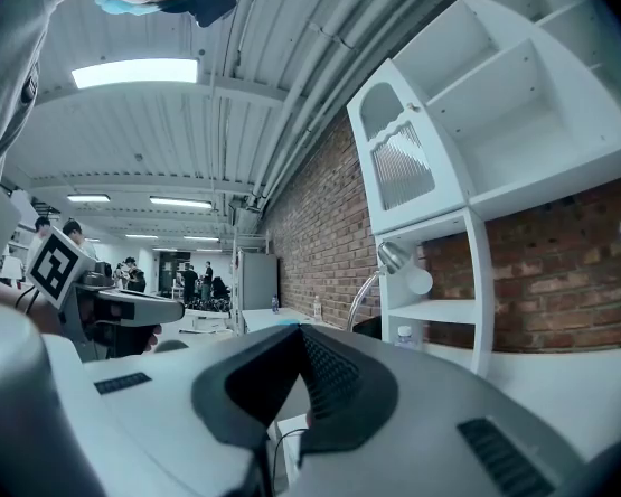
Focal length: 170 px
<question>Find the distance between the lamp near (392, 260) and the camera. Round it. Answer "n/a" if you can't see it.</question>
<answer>About 0.3 m.</answer>
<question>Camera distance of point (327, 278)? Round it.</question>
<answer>About 1.4 m.</answer>
